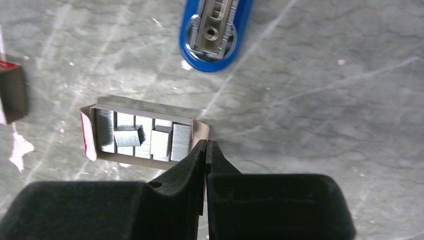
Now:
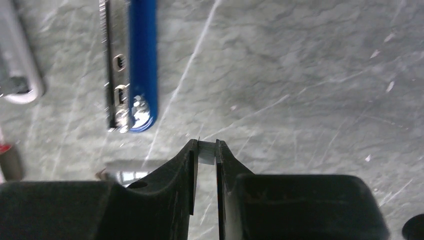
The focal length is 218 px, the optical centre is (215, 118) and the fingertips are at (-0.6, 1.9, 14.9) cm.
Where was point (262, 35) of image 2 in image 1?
out of view
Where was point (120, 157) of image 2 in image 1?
[168, 104]
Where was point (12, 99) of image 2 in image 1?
out of view
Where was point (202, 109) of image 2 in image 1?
[298, 57]
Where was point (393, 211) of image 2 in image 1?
out of view
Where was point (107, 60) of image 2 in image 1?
out of view
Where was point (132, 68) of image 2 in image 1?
out of view
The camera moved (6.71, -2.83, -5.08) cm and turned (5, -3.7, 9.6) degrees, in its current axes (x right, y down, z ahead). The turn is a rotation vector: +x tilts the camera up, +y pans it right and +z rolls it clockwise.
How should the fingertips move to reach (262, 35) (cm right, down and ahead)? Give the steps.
Match in image 1: out of view, so can't triangulate
Estimated depth ≈ 16.5 cm
Right of the camera = (x - centre x) * depth / focal length = (262 - 215) * 16.5 / 218 = 3.6 cm
Down from the camera = (y - centre y) * depth / focal length = (35 - 118) * 16.5 / 218 = -6.3 cm
From the fingertips = (right, down, depth) - fingertips = (3.6, -6.3, 16.5) - (-0.6, 1.9, 14.9) = (4.2, -8.2, 1.6) cm
Would the fingertips close on that exact spot? no
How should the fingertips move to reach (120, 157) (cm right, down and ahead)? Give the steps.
Match in image 1: (168, 104)
Lens distortion: small
Corrected for the turn = (168, 104) rotated by (-5, 3.7, -9.6) degrees = (182, 130)
Shift in x = 182 - 120 = 62 px
Pixels from centre = 182 - 215 = -33 px
Depth = (focal length * move right - pixels from centre * move ahead) / shift = (218 * 6.71 - (-33) * (-5.08)) / 62 = (1462.78 - 167.64) / 62 = 1295.14 / 62 = 20.9 cm
Right of the camera = (x - centre x) * depth / focal length = (120 - 215) * 20.9 / 218 = -9.1 cm
Down from the camera = (y - centre y) * depth / focal length = (157 - 118) * 20.9 / 218 = 3.7 cm
From the fingertips = (right, down, depth) - fingertips = (-9.1, 3.7, 20.9) - (-0.6, 1.9, 14.9) = (-8.5, 1.8, 6.0) cm
Would the fingertips close on that exact spot? no
